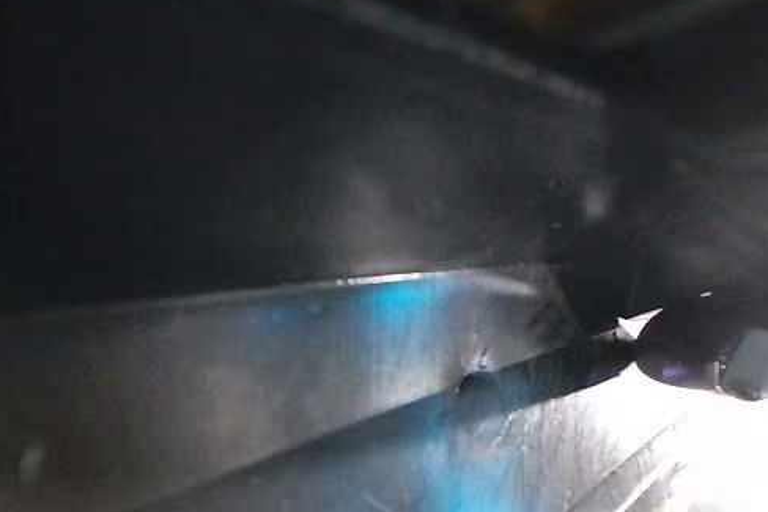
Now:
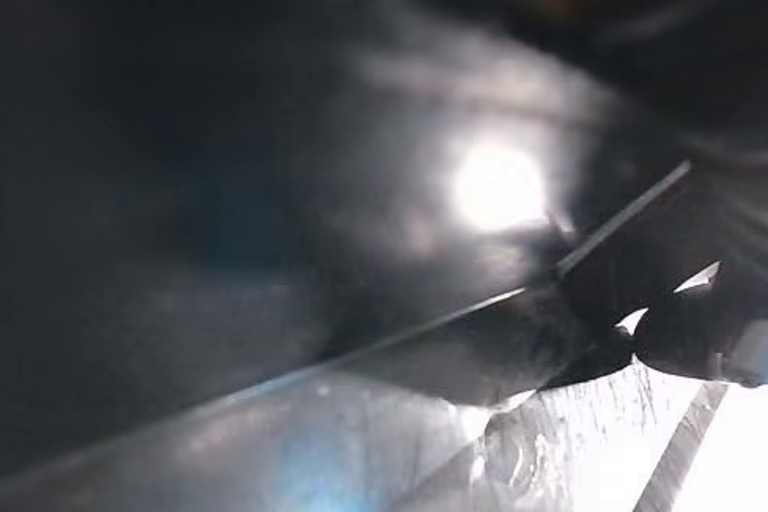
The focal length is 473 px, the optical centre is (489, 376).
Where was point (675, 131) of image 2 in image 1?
on the gripper
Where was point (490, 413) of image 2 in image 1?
moved
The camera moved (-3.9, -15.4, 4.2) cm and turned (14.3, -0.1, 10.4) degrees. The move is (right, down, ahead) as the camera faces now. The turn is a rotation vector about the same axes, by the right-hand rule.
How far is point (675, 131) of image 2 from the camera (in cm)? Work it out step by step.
Same point in image 1: it moves with the camera, so can't triangulate
Estimated depth ≈ 6.2 cm
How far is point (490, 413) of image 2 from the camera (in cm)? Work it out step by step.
Same point in image 1: it moved, so can't triangulate
Estimated depth ≈ 9.0 cm
